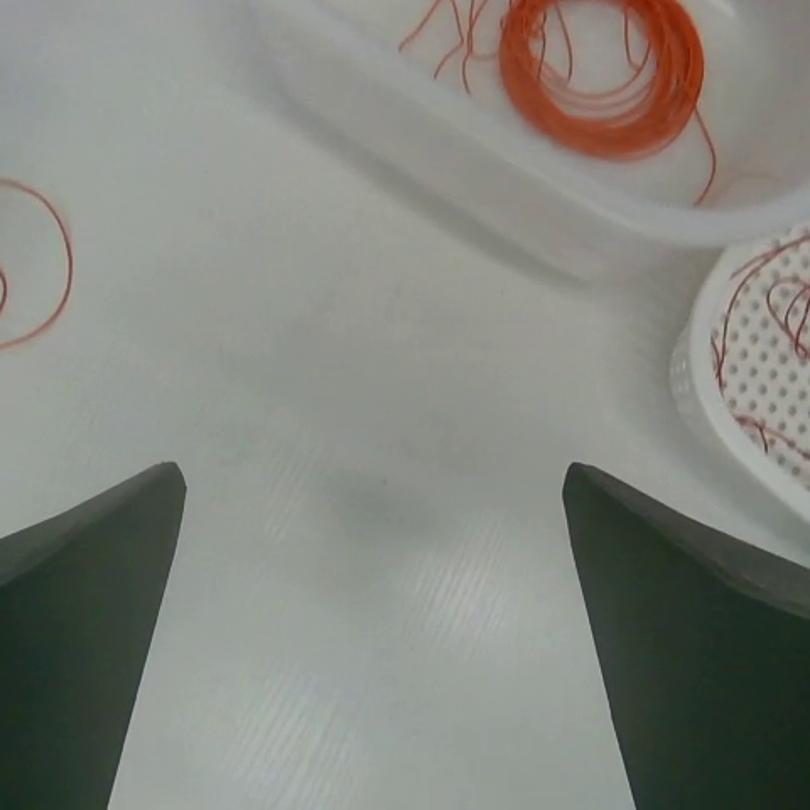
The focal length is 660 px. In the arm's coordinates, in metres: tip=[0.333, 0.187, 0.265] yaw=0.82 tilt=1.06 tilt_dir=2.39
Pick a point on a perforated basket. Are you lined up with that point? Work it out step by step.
Perforated basket: at (795, 346)
Where the gripper would land, going straight down: (374, 517)
Error right in the image ≈ 0.256 m
Error up in the image ≈ 0.101 m
Image right, in the arm's axes = (cos(yaw), sin(yaw)) = (cos(0.82), sin(0.82)) = (0.682, 0.731)
Image up, in the arm's axes = (-sin(yaw), cos(yaw)) = (-0.731, 0.682)
Move = error right · image right + error up · image up = 0.256 · (0.682, 0.731) + 0.101 · (-0.731, 0.682) = (0.101, 0.256) m
Target = tip + move = (0.333, 0.187) + (0.101, 0.256) = (0.434, 0.443) m
Distance to move = √(0.101² + 0.256²) = 0.275 m
Lined up (within 0.02 m)? 0.275 ≥ 0.02, so no
